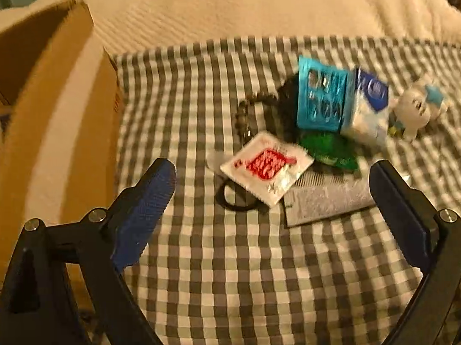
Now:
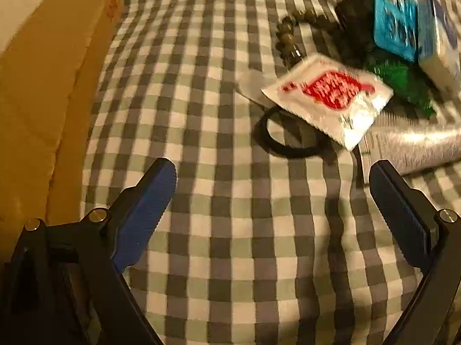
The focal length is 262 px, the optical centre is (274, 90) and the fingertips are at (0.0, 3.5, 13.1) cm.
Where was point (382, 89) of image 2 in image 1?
[303, 160]
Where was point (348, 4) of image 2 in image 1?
[285, 89]
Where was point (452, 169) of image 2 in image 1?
[368, 213]
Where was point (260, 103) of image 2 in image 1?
[220, 175]
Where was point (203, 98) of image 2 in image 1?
[185, 173]
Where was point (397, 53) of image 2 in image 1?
[319, 128]
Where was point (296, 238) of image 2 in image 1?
[238, 259]
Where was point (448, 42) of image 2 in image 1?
[368, 109]
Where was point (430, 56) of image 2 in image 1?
[348, 126]
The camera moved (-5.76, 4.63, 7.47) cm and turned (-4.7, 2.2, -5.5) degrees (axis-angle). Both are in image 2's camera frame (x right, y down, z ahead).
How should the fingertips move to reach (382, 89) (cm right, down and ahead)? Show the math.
In image 1: (303, 160)
Lens distortion: small
With the camera's turn undone = (303, 160) rotated by (4.7, -2.2, 5.5) degrees = (287, 139)
Parallax in x = 287 - 382 = -95 px
Pixels from centre = 287 - 274 = 13 px
Depth = (focal length * move right - pixels from centre * move ahead) / parallax = (262 * (-5.76) - 13 * 7.47) / (-95) = (-1509.12 - 97.11) / (-95) = -1606.23 / (-95) = 16.9 cm
Right of the camera ~ 7.4 cm
Down from the camera ~ -0.1 cm
From the fingertips = (right, down, depth) - fingertips = (7.4, -0.1, 16.9) - (0.0, 3.5, 13.1) = (7.4, -3.6, 3.8) cm
Is that point where the fingertips would close? no
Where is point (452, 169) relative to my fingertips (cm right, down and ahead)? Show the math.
In image 1: (368, 213)
Lens distortion: too large to triangulate
Depth by eye ~ 15.0 cm
Right of the camera ~ 12.9 cm
Down from the camera ~ 5.7 cm
From the fingertips = (right, down, depth) - fingertips = (12.9, 5.7, 15.0) - (0.0, 3.5, 13.1) = (12.9, 2.2, 1.9) cm
Is that point where the fingertips would close? no
